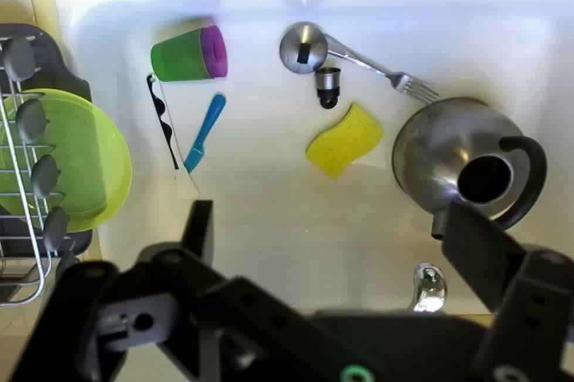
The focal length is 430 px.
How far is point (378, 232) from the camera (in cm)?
78.4
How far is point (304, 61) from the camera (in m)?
0.66
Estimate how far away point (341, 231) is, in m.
0.79
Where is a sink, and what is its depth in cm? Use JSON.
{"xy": [255, 218], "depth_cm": 78.2}
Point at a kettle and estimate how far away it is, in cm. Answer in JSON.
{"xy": [437, 154], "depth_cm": 63.9}
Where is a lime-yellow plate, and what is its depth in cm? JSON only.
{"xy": [97, 162], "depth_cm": 54.1}
